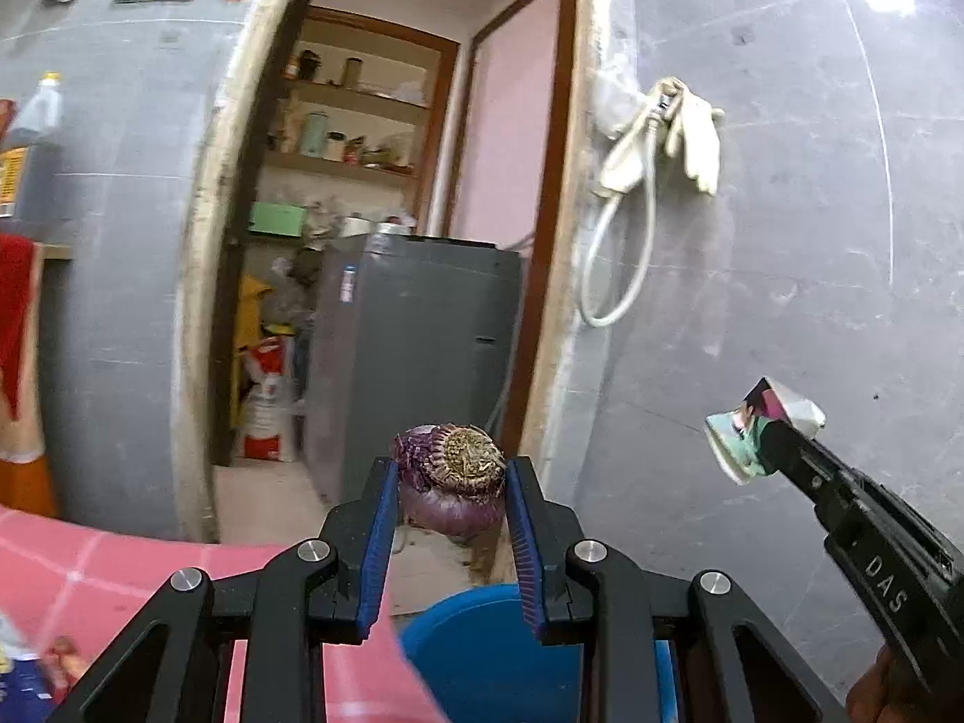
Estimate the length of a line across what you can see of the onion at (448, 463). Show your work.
Real span ≈ 3.5 cm
Edge pixels: (448, 424), (448, 535)
Apparent span = 535 - 424 = 111 px
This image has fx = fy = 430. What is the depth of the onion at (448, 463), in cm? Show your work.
Distance = focal length * real span / apparent span = 430 * 3.5 / 111 = 13.6 cm
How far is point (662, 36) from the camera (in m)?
0.715
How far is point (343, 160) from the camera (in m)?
1.807
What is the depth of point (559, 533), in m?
0.092
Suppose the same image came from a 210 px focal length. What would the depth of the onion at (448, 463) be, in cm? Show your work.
Distance = focal length * real span / apparent span = 210 * 3.5 / 111 = 6.6 cm
